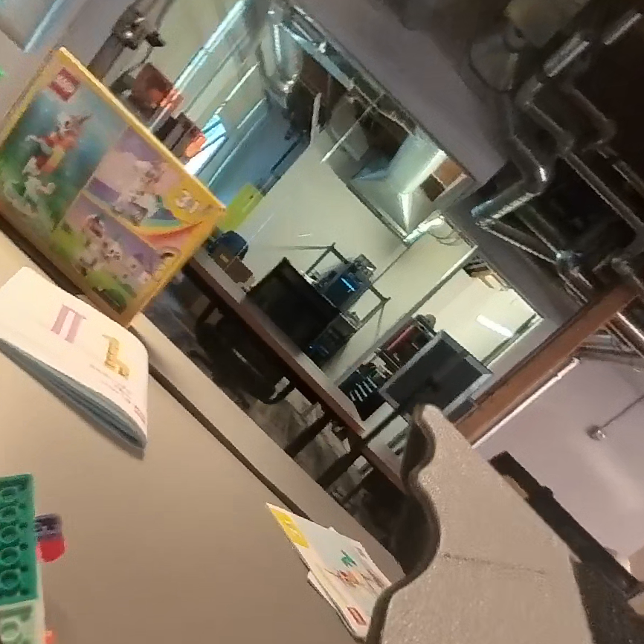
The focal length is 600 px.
pixel (165, 595) observed depth:
24 centimeters
lens-to-pixel (45, 97) distance:
53 centimeters
lens-to-pixel (225, 624) distance:
26 centimeters
